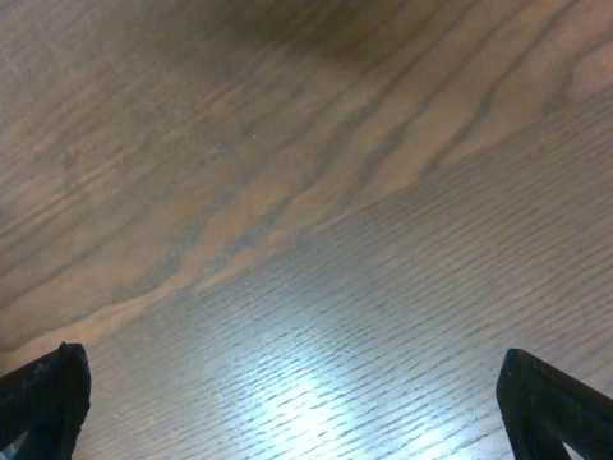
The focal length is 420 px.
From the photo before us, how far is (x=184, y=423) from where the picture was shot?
0.810 feet

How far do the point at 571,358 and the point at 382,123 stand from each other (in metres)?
0.161

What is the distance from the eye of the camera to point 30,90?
0.228 metres

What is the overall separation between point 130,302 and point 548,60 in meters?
0.258

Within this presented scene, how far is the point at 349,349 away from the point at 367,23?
173mm

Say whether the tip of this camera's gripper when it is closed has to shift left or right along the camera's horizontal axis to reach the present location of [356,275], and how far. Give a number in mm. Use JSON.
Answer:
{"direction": "right", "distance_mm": 31}

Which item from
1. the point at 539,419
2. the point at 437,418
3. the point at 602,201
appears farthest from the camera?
the point at 437,418

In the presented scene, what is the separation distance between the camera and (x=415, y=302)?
0.227 metres

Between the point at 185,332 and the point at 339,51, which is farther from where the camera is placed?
the point at 185,332

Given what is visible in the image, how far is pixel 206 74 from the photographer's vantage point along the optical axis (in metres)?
0.220

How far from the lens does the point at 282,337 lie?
0.771 feet

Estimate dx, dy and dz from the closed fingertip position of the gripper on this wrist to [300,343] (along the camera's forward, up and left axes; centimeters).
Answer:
(14.0, -2.9, 0.0)

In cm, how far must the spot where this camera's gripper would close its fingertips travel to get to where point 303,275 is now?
13.5

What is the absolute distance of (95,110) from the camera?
0.744 feet

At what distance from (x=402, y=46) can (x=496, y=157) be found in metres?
0.074

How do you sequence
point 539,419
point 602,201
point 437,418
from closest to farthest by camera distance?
point 539,419 < point 602,201 < point 437,418

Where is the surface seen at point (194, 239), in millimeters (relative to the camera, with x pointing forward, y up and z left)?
(232, -5, 63)

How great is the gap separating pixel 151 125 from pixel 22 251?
0.111m

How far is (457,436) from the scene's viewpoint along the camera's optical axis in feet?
0.769

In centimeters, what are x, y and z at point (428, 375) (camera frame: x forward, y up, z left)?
(23.1, -8.0, -6.7)

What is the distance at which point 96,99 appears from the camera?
0.742 ft

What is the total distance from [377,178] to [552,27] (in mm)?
110

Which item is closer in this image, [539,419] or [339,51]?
[539,419]

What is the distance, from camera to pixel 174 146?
226 mm

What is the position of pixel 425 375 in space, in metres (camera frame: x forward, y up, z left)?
(0.231, -0.080, -0.066)

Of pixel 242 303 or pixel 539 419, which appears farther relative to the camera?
pixel 242 303

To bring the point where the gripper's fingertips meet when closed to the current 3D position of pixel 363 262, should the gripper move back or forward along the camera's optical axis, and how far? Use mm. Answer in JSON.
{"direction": "forward", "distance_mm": 131}
